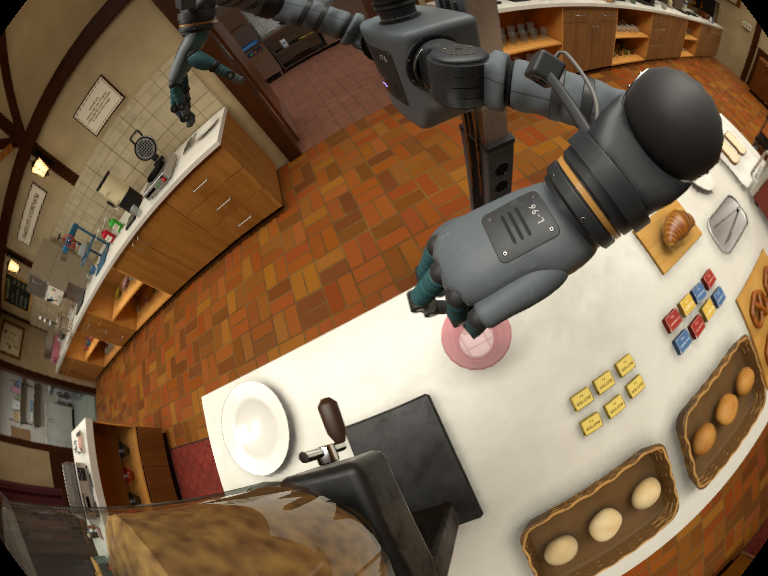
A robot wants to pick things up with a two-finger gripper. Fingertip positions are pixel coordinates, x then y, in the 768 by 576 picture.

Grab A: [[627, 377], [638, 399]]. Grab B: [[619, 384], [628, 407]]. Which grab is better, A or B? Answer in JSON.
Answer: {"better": "A", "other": "slips"}

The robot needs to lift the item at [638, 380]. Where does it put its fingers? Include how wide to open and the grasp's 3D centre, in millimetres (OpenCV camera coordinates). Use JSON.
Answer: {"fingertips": [[629, 404], [637, 368]], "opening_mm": 68, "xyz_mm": [451, 178, 332]}

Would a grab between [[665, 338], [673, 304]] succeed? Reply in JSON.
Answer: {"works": true}

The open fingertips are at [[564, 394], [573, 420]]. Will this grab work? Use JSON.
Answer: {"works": false, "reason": "slips"}

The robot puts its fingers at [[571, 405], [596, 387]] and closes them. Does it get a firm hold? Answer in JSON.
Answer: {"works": false, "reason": "blocked"}

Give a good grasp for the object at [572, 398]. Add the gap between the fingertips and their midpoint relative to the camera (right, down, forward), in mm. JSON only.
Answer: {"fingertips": [[576, 387], [586, 411]], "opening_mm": 51, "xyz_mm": [342, 193, 366]}

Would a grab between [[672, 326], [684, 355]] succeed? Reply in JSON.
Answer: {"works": false, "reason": "blocked"}

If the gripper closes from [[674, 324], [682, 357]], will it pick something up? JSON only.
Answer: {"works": false, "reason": "blocked"}

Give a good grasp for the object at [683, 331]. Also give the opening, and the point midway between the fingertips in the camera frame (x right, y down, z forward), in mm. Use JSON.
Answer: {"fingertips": [[673, 355], [683, 326]], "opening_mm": 69, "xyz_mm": [581, 104, 313]}

